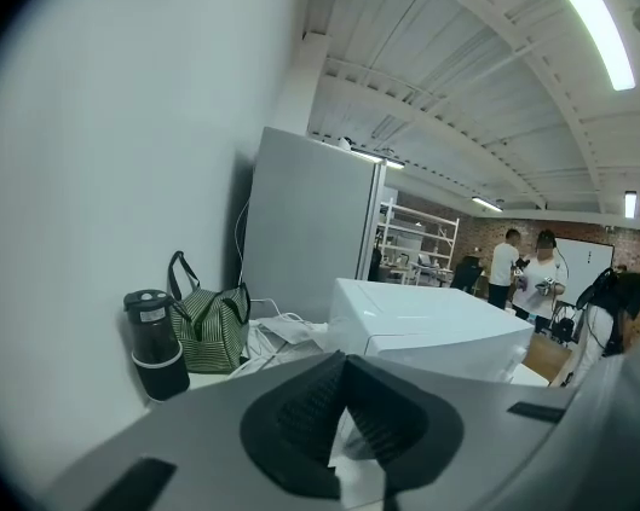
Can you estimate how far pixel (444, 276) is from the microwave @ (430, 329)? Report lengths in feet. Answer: Looks like 13.7 feet.
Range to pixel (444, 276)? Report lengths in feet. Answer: 11.6 feet, roughly.
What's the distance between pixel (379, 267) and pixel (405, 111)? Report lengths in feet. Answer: roughly 7.6 feet
